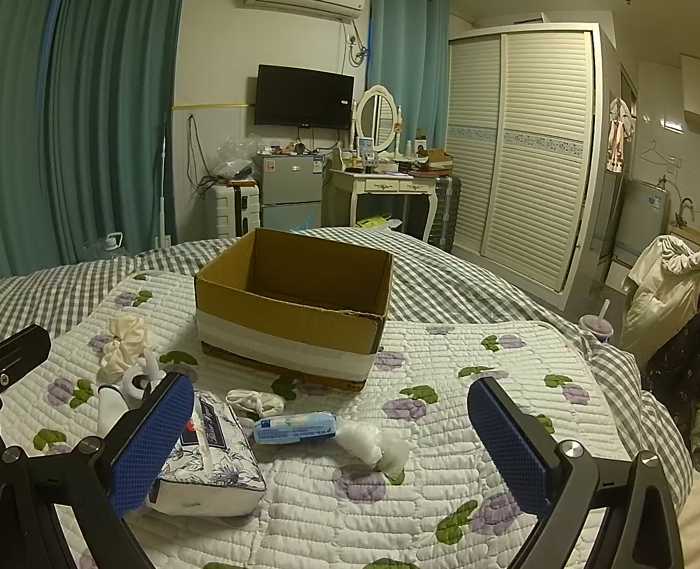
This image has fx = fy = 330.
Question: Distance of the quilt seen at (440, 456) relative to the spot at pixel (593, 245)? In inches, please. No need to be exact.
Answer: 95 inches

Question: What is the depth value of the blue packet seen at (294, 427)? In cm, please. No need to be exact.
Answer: 26 centimetres

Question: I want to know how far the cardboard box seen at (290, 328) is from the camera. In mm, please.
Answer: 333 millimetres

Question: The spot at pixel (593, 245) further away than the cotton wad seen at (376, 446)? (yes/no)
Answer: yes

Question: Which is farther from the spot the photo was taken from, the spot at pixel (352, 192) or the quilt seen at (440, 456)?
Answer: the spot at pixel (352, 192)

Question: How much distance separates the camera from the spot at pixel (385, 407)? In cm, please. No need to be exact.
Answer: 34 centimetres

